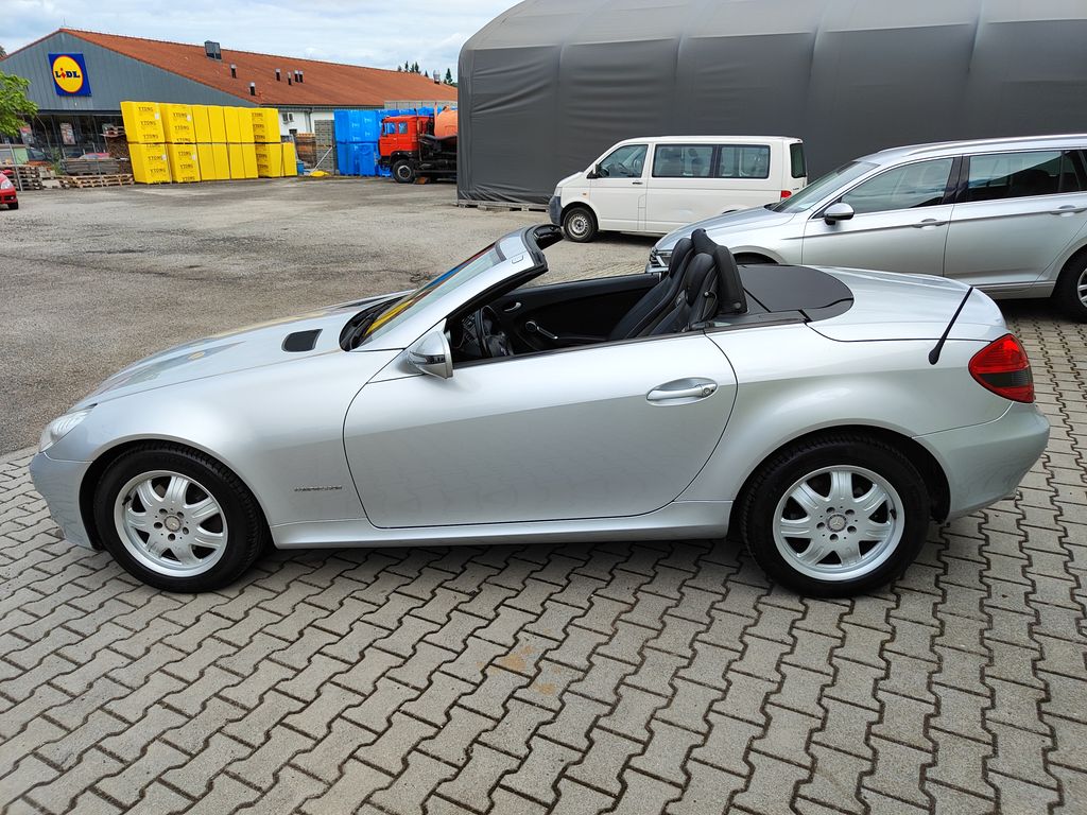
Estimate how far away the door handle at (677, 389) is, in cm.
239.9
